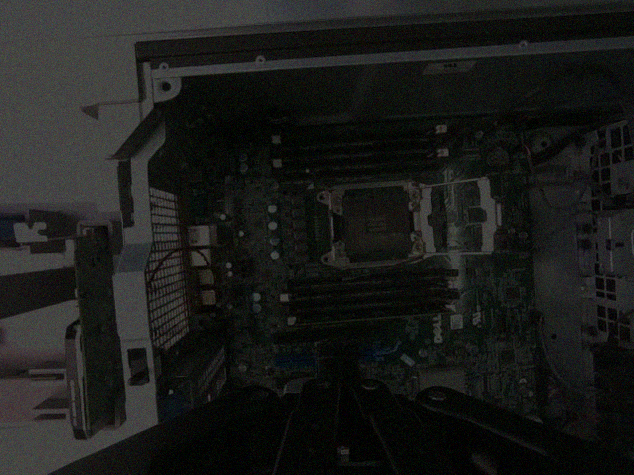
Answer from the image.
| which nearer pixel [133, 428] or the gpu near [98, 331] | pixel [133, 428] |
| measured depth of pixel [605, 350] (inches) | 12.0 |
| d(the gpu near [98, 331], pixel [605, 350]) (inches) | 15.8 |
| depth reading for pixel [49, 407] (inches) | 13.7 |
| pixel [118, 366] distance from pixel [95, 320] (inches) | 2.2 |
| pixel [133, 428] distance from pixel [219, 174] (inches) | 8.5 |
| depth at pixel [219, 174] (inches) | 13.7 |
